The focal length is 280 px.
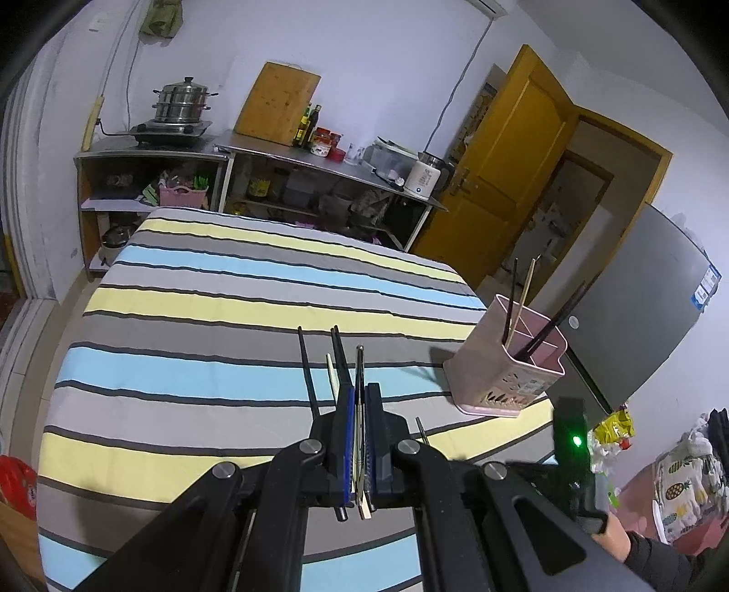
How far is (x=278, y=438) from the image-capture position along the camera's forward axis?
0.237m

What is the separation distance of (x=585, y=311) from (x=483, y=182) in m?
0.971

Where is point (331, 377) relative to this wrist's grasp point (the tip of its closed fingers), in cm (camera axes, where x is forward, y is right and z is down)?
(18.5, -3.4, 3.3)

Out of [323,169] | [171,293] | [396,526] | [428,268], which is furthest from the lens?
[323,169]

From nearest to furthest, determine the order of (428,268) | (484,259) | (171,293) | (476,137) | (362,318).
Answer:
(171,293), (362,318), (428,268), (476,137), (484,259)

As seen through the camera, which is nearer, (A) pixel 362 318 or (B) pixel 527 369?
(B) pixel 527 369

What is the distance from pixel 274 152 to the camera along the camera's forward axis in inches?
39.42

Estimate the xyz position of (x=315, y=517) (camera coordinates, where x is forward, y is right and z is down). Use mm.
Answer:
(193, -39, 170)

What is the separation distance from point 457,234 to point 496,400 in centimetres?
155.0

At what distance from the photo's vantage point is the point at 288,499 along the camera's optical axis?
5.6cm

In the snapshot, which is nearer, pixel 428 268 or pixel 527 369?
pixel 527 369

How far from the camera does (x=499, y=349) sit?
314mm

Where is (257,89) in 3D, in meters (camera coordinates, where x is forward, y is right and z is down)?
(0.988, -0.527, -1.163)

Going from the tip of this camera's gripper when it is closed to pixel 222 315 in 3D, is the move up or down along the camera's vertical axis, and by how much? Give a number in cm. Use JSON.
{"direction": "up", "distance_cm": 3.8}

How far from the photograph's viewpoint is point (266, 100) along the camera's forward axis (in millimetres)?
1043

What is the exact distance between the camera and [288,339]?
13.06 inches

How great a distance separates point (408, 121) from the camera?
1383 mm

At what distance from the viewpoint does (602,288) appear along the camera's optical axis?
0.859m

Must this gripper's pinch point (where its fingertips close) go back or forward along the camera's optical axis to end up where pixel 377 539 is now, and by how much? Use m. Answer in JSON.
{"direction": "forward", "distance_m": 0.063}

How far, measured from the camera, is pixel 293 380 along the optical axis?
29.3 cm

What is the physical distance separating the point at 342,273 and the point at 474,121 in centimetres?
165.0

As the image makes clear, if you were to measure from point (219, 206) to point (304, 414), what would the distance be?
1102 millimetres

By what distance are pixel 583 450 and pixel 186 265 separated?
19.46 inches

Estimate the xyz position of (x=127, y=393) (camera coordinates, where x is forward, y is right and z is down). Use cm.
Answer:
(19.0, -22.2, 7.1)

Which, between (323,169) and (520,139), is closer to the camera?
(323,169)

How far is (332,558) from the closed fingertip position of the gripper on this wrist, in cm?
17.0

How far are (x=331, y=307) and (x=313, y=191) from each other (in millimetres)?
1256
